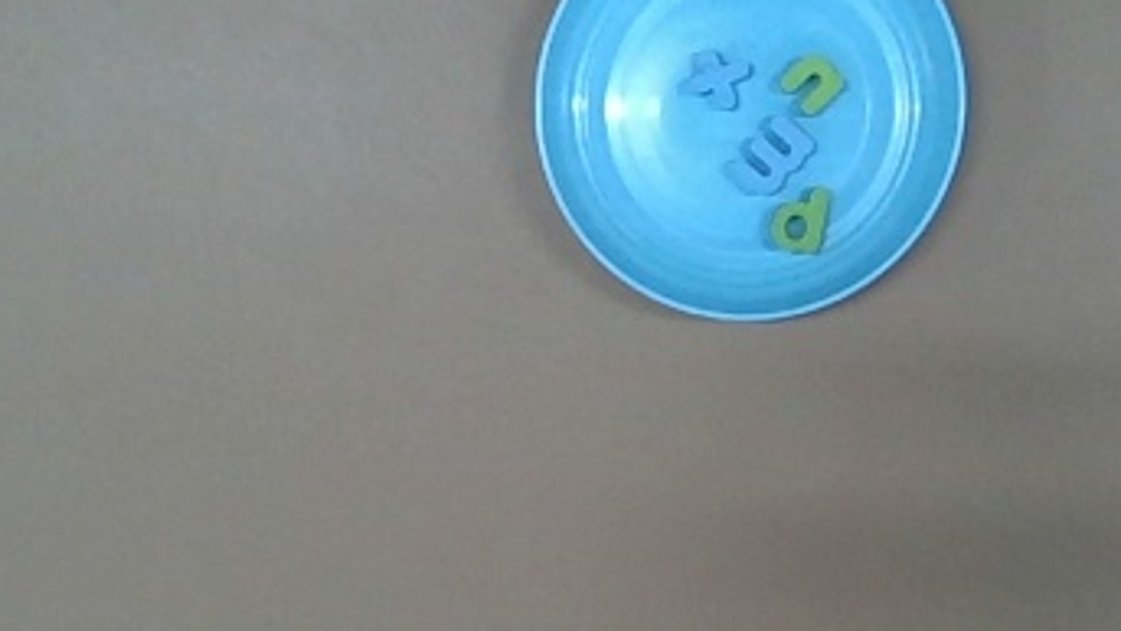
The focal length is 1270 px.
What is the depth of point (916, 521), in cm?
63.6
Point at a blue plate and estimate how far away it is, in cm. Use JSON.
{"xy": [750, 76], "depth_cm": 60.4}
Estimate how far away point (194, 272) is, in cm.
63.3
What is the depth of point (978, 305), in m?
0.621
